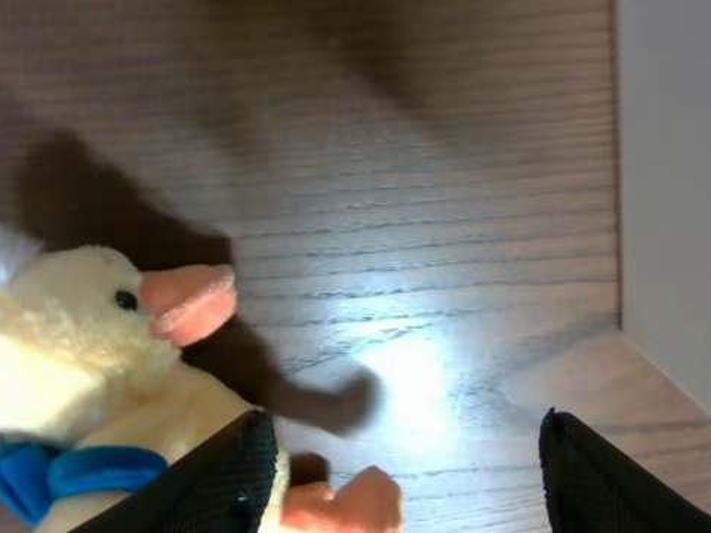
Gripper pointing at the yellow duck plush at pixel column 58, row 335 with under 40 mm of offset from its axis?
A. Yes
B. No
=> B
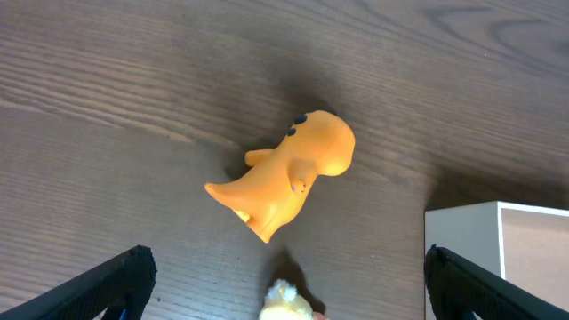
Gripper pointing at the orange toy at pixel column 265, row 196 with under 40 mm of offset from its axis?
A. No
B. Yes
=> A
